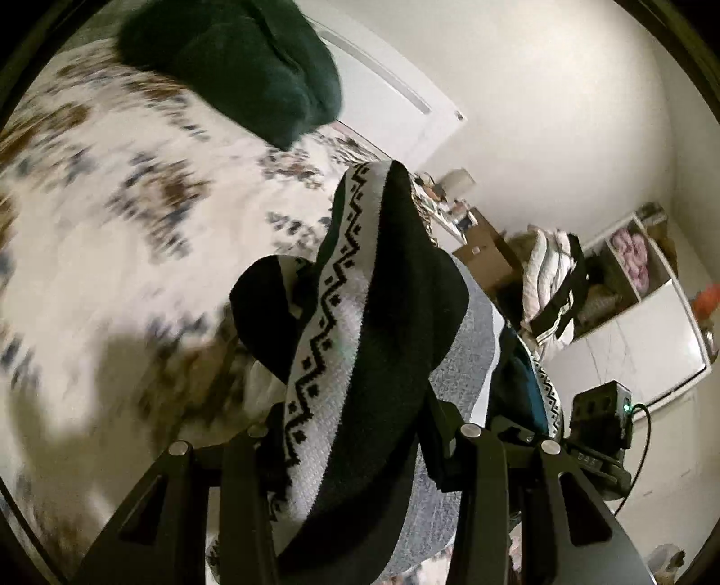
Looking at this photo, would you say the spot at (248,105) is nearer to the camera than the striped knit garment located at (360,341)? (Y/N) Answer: N.
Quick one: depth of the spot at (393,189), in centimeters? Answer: 10.8 centimeters.
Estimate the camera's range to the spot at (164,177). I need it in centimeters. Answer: 37.7 centimeters.
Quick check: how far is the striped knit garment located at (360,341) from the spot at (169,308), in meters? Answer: 0.351 meters.
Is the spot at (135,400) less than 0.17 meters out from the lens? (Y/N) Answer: N.
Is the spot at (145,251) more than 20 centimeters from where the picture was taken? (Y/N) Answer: Y.
